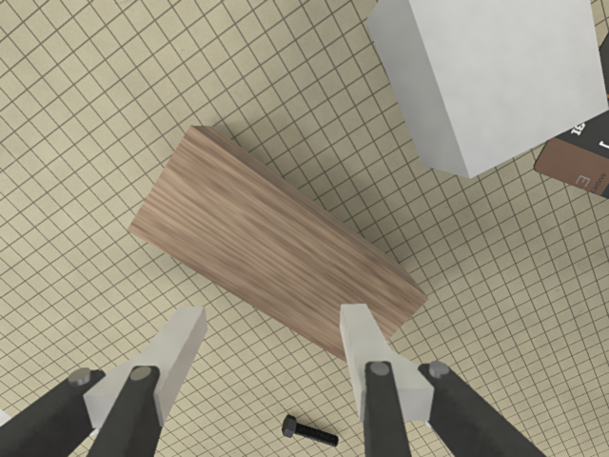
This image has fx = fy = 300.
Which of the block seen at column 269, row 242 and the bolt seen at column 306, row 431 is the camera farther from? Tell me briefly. The bolt, by depth.
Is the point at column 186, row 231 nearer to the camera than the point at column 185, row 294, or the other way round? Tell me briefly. Going with the point at column 186, row 231.
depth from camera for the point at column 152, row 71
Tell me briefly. 11.6 centimeters, roughly.
